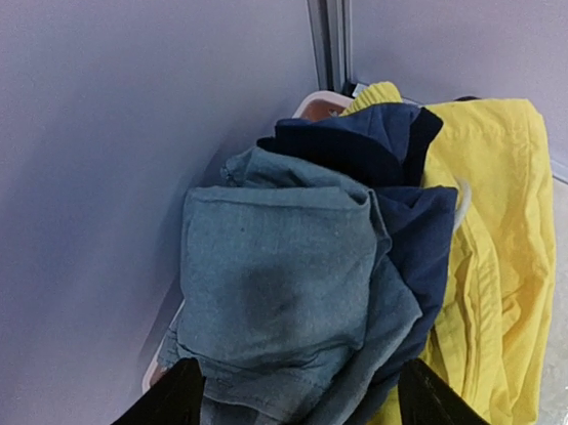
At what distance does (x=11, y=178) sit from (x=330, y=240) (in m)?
0.138

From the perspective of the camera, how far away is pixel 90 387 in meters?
0.196

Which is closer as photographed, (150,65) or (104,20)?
(104,20)

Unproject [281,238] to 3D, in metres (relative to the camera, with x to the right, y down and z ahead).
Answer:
(-0.001, 0.012, 0.159)

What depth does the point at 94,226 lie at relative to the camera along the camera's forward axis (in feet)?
0.545

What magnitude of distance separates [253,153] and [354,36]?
8.84 inches

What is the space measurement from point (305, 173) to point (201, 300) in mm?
88

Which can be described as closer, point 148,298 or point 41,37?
point 41,37

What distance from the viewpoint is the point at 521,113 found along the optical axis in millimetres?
175

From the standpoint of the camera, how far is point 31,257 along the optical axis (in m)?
0.131

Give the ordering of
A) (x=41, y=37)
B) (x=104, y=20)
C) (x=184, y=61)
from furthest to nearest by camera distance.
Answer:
1. (x=184, y=61)
2. (x=104, y=20)
3. (x=41, y=37)

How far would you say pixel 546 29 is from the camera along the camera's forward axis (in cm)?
19.8

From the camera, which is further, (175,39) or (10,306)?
(175,39)

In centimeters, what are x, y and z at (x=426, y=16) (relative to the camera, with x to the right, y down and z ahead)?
(12.7, -17.6, 26.2)

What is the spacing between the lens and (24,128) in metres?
0.107

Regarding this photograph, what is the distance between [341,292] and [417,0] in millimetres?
256

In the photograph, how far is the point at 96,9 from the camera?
113mm

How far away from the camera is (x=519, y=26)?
213 mm

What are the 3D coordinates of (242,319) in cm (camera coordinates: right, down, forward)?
(-2.2, 5.6, 17.7)

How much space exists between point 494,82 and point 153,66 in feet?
1.006

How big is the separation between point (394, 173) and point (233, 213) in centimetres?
8.2

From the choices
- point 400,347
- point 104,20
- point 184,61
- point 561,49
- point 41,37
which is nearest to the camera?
point 41,37

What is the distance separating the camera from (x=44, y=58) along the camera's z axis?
103mm
